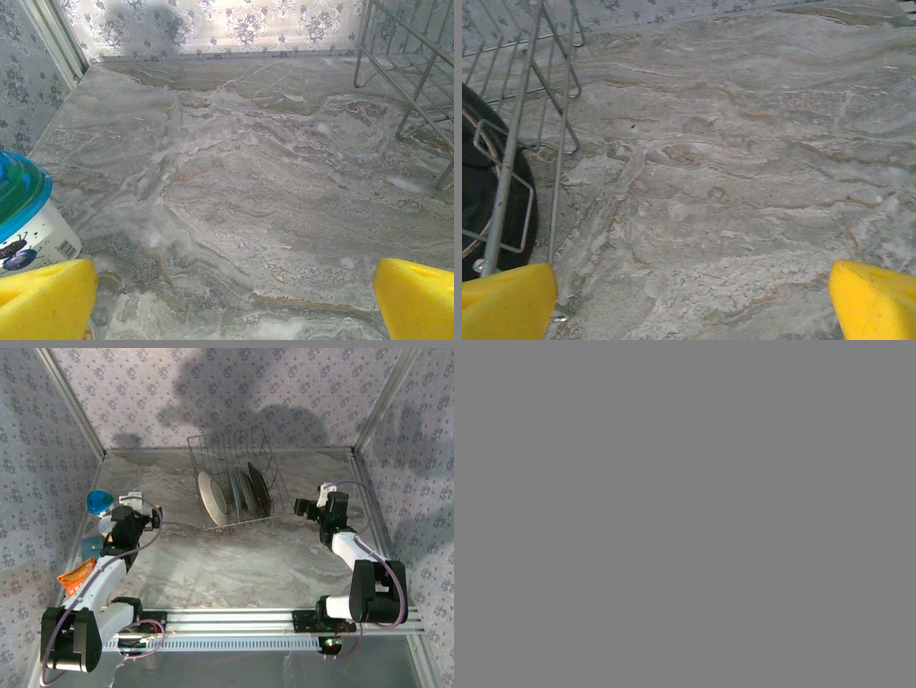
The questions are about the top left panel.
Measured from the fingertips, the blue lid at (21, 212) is 16.3 centimeters away.
